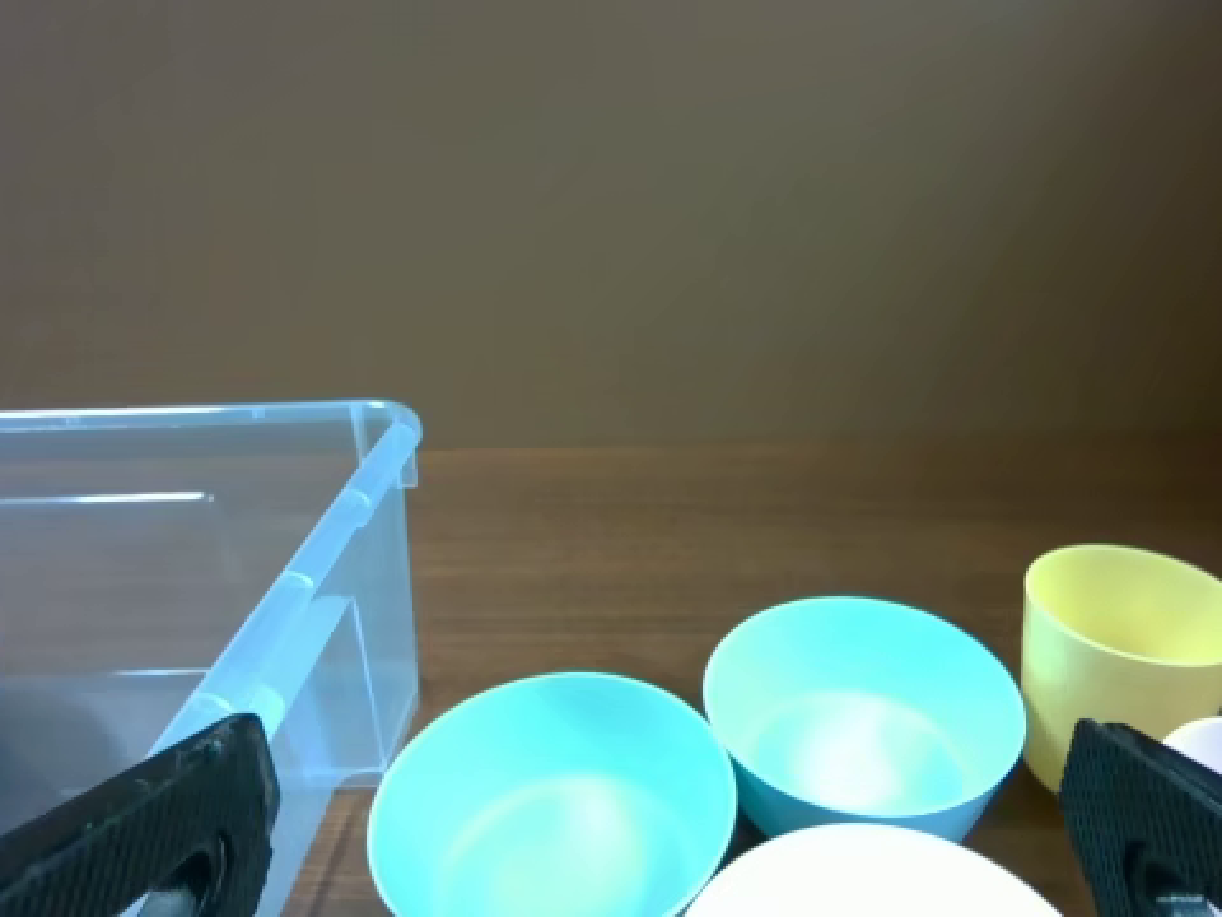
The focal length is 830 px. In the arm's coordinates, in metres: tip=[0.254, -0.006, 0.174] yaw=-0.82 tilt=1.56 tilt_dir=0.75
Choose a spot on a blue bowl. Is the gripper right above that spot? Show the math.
Blue bowl: pixel (553, 813)
Spot straight below the gripper: below the picture
Offset right in the picture ≈ -0.056 m
Offset up in the picture ≈ 0.157 m
Picture right, in the arm's axes = (cos(yaw), sin(yaw)) = (cos(-0.82), sin(-0.82)) = (0.682, -0.731)
Picture up, in the arm's axes = (-sin(yaw), cos(yaw)) = (0.731, 0.682)
Move = offset right × picture right + offset up × picture up = -0.056 × (0.682, -0.731) + 0.157 × (0.731, 0.682) = (0.077, 0.148) m
New position = tip + move = (0.254, -0.006) + (0.077, 0.148) = (0.331, 0.142) m
Length of the move = √(0.077² + 0.148²) = 0.167 m
Lined up (within 0.02 m)? 0.167 ≥ 0.02, so no
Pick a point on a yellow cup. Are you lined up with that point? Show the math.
Yellow cup: pixel (1141, 627)
Spot straight below the gripper: below the picture
Offset right in the picture ≈ 0.182 m
Offset up in the picture ≈ 0.207 m
Picture right, in the arm's axes = (cos(yaw), sin(yaw)) = (cos(-0.82), sin(-0.82)) = (0.682, -0.731)
Picture up, in the arm's axes = (-sin(yaw), cos(yaw)) = (0.731, 0.682)
Move = offset right × picture right + offset up × picture up = 0.182 × (0.682, -0.731) + 0.207 × (0.731, 0.682) = (0.275, 0.008) m
New position = tip + move = (0.254, -0.006) + (0.275, 0.008) = (0.529, 0.002) m
Length of the move = √(0.275² + 0.008²) = 0.275 m
Lined up (within 0.02 m)? 0.275 ≥ 0.02, so no
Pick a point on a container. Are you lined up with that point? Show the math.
Container: pixel (169, 543)
Spot straight below the gripper: below the picture
Offset right in the picture ≈ -0.233 m
Offset up in the picture ≈ 0.237 m
Picture right, in the arm's axes = (cos(yaw), sin(yaw)) = (cos(-0.82), sin(-0.82)) = (0.682, -0.731)
Picture up, in the arm's axes = (-sin(yaw), cos(yaw)) = (0.731, 0.682)
Move = offset right × picture right + offset up × picture up = -0.233 × (0.682, -0.731) + 0.237 × (0.731, 0.682) = (0.014, 0.332) m
New position = tip + move = (0.254, -0.006) + (0.014, 0.332) = (0.268, 0.326) m
Length of the move = √(0.014² + 0.332²) = 0.332 m
Lined up (within 0.02 m)? 0.332 ≥ 0.02, so no
